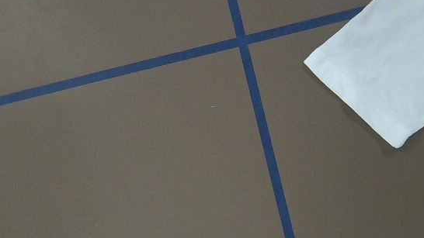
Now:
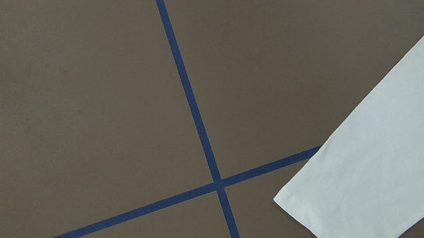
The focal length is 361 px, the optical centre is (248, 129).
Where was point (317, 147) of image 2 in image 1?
[360, 7]
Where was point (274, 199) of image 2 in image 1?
[305, 61]
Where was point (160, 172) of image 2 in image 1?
[175, 21]
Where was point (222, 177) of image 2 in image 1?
[246, 33]
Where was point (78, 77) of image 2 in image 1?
out of view
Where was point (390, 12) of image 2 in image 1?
out of view
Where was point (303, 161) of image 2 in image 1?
[342, 22]
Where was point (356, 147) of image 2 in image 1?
[406, 10]
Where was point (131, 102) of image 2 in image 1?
out of view
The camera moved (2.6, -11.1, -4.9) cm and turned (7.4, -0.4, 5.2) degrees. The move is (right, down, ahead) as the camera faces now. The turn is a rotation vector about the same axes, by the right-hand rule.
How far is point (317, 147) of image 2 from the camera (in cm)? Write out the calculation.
In image 1: (360, 7)
Lens distortion: small
With the camera's turn undone = (360, 7) rotated by (-7.4, 0.4, -5.2) degrees = (350, 48)
Disparity in y = 48 - 147 = -99 px
Pixels from centre = 48 - 129 = -81 px
Depth = (focal length * move down - pixels from centre * move ahead) / disparity = (361 * (-11.1) - (-81) * (-4.9)) / (-99) = (-4007.1 - 396.9) / (-99) = -4404 / (-99) = 44.5 cm
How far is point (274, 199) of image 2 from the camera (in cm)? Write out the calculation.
In image 1: (305, 61)
Lens distortion: small
With the camera's turn undone = (305, 61) rotated by (-7.4, 0.4, -5.2) degrees = (302, 103)
Disparity in y = 103 - 199 = -96 px
Pixels from centre = 103 - 129 = -26 px
Depth = (focal length * move down - pixels from centre * move ahead) / disparity = (361 * (-11.1) - (-26) * (-4.9)) / (-96) = (-4007.1 - 127.4) / (-96) = -4134.5 / (-96) = 43.1 cm
